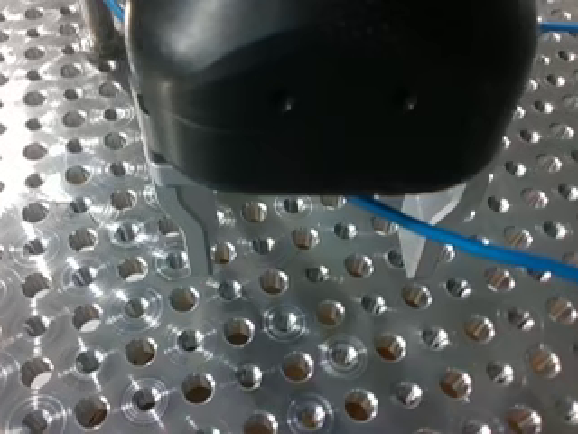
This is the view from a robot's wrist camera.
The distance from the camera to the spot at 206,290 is 0.17 m.
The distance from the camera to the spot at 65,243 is 0.17 m.
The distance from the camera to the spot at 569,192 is 0.21 m.
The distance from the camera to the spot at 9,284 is 0.16 m.
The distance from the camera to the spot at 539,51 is 0.25 m.
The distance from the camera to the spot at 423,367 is 0.16 m.
